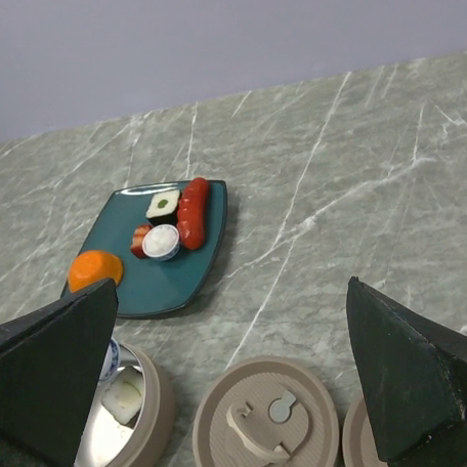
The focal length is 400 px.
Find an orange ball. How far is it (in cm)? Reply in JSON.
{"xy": [93, 266], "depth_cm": 44.1}
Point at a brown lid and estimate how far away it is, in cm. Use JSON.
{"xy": [266, 423], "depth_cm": 30.7}
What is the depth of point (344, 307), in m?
0.362
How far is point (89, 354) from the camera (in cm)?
12.5
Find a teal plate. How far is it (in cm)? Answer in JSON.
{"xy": [155, 288], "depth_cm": 42.9}
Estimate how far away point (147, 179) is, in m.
0.571
